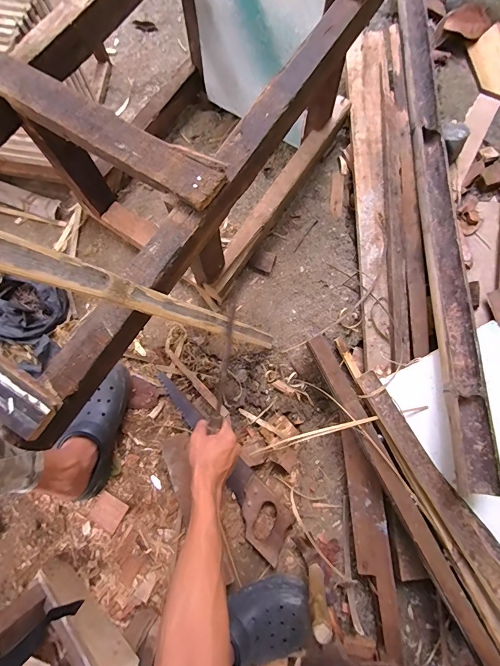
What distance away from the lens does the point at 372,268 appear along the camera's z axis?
2.474 feet

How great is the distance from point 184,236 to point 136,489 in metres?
0.551

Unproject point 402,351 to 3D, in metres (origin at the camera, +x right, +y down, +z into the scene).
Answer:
(0.302, 0.037, 0.685)

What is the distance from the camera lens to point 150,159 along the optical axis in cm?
46.0

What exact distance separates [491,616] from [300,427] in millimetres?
433

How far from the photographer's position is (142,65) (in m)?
0.949

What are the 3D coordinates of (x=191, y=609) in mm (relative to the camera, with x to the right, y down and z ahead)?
(-66, 311, 387)

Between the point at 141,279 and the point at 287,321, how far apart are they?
0.407 m

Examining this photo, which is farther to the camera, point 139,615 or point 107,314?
point 139,615

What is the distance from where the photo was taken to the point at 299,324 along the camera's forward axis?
0.774 meters

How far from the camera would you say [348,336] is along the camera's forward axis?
2.513 feet

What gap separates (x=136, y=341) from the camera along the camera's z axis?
77.9 cm

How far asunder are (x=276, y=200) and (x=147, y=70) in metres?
0.589

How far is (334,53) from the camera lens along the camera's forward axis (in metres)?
0.523

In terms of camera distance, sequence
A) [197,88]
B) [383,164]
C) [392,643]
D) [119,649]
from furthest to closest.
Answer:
[197,88] > [383,164] > [392,643] > [119,649]

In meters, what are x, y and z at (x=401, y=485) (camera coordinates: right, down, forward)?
(0.264, 0.266, 0.601)

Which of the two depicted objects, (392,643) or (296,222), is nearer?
(392,643)

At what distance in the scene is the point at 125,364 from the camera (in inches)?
30.51

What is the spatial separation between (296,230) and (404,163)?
27.2 cm

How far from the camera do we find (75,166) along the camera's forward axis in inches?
25.82

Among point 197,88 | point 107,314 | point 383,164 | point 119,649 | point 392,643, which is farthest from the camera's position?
point 197,88

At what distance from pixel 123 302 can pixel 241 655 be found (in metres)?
0.597

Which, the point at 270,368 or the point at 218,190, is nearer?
the point at 218,190
